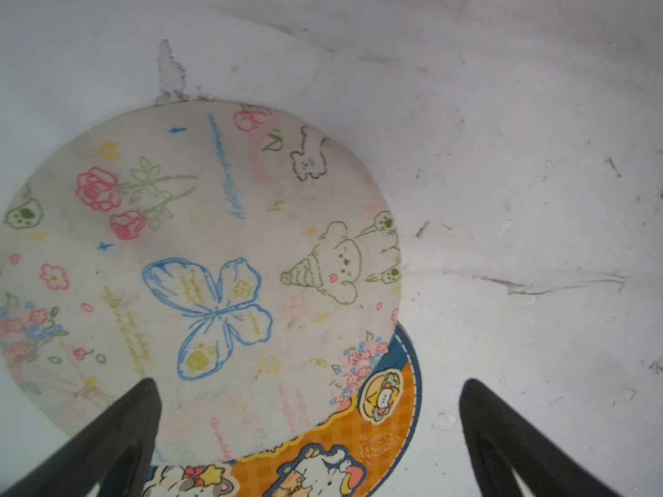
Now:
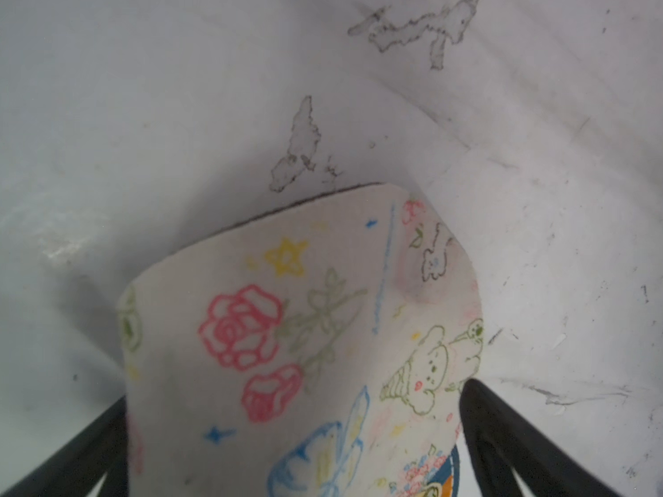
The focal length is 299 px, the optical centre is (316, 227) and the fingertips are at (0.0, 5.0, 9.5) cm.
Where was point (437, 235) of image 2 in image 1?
[305, 138]
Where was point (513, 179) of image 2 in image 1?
[395, 72]
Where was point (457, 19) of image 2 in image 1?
out of view
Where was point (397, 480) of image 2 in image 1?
[340, 363]
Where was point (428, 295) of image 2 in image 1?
[312, 193]
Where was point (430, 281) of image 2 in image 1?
[310, 180]
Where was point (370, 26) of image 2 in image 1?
out of view
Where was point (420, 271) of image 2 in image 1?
[291, 171]
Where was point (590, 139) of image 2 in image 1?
[480, 13]
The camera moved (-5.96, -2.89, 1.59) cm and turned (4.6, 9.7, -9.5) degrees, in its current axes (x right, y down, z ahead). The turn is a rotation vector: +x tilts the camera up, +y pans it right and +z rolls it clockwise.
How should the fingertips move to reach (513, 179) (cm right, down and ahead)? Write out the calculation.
Same point in image 1: (395, 72)
Lens distortion: small
Corrected for the turn = (395, 72) rotated by (-4.6, -9.7, 9.5) degrees = (362, 116)
Parallax in x = 362 - 513 = -151 px
Pixels from centre = 362 - 316 = 46 px
Depth = (focal length * move right - pixels from centre * move ahead) / parallax = (299 * (-5.96) - 46 * 1.59) / (-151) = (-1782.04 - 73.14) / (-151) = -1855.18 / (-151) = 12.3 cm
Right of the camera ≈ 8.1 cm
Down from the camera ≈ -1.8 cm
Offset = (right, down, depth) - fingertips = (8.1, -1.8, 12.3) - (0.0, 5.0, 9.5) = (8.1, -6.8, 2.8) cm
Would the fingertips close on that exact spot? no
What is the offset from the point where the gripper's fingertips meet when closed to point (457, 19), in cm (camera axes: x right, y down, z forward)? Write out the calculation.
Same point in image 1: out of view, so can't triangulate
Depth by eye ≈ 9.5 cm
Right of the camera ≈ 4.5 cm
Down from the camera ≈ -6.2 cm
Offset = (right, down, depth) - fingertips = (4.5, -6.2, 9.5) - (0.0, 5.0, 9.5) = (4.5, -11.2, 0.0) cm
Would the fingertips close on that exact spot? no
